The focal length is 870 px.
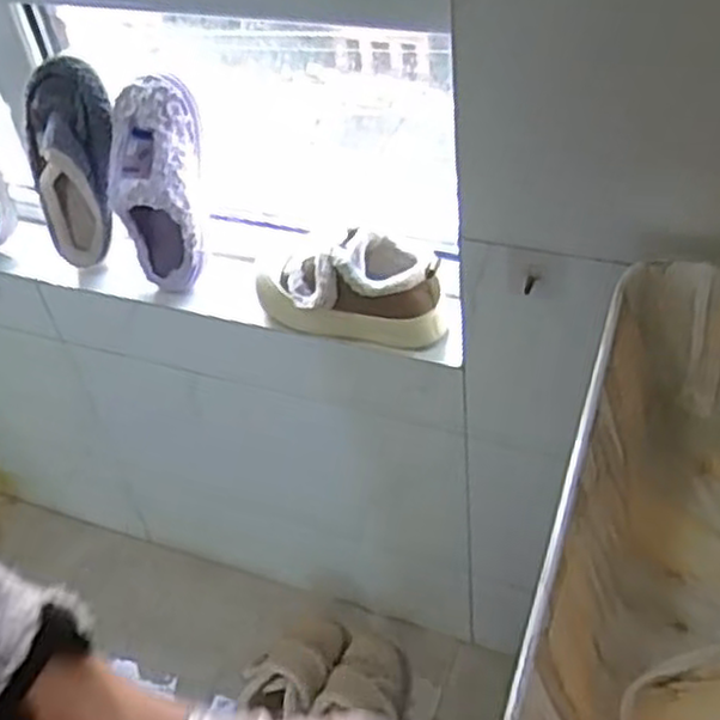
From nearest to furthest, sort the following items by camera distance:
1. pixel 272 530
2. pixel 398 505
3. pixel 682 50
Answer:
pixel 682 50
pixel 398 505
pixel 272 530

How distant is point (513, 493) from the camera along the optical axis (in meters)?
1.09

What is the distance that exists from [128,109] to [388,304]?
37.6 centimetres

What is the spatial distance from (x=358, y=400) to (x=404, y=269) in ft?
0.70

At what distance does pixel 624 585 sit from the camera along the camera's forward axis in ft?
2.07

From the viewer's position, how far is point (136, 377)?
1276 millimetres

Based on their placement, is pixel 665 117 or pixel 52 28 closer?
pixel 665 117

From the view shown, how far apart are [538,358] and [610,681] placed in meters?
0.39

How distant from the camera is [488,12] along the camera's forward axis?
674 mm

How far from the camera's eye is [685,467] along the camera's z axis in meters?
0.70

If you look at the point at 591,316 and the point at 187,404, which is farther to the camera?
the point at 187,404

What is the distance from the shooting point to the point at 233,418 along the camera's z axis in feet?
4.26

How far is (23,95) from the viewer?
1.04m

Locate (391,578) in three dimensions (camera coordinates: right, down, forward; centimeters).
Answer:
(5.0, 34.1, 140.9)

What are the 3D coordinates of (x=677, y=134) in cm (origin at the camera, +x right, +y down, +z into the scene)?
(26.1, -18.5, 70.0)

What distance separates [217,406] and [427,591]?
44.1cm

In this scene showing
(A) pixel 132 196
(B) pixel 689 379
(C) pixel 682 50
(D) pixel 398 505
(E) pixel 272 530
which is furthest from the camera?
(E) pixel 272 530

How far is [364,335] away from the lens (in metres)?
1.00

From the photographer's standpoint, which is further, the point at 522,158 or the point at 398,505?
the point at 398,505

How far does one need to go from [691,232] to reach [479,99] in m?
0.22

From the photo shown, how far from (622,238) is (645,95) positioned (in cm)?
14.2

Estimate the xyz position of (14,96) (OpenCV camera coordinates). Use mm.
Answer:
(-420, -321, 1038)

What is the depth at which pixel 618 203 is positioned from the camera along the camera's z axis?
76.4cm
